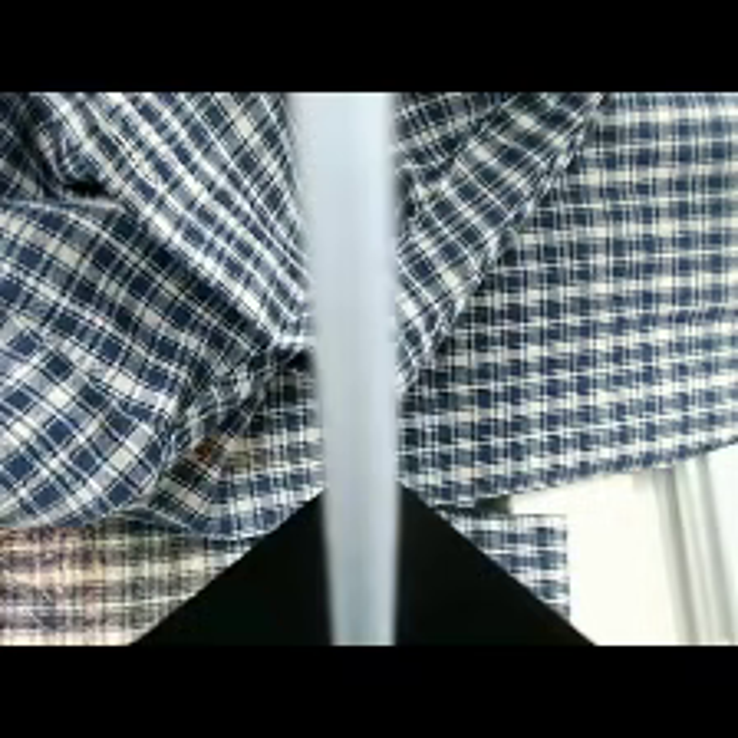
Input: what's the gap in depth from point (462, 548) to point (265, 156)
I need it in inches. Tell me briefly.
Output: I'd say 6 inches.
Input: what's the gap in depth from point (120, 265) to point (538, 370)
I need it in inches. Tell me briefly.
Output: I'd say 3 inches.
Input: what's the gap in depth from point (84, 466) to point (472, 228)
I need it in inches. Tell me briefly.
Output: I'd say 2 inches.
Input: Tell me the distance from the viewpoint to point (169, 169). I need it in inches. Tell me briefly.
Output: Depth: 9 inches.
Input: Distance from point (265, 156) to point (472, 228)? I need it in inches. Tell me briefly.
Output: Roughly 3 inches.
